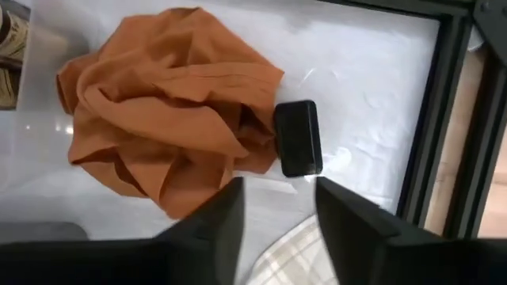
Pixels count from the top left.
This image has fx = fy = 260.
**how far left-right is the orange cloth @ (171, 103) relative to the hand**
8.8 cm to the left.

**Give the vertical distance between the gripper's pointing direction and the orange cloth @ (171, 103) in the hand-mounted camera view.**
0.9 cm up.

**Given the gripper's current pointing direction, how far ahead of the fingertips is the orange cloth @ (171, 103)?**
13.0 cm.

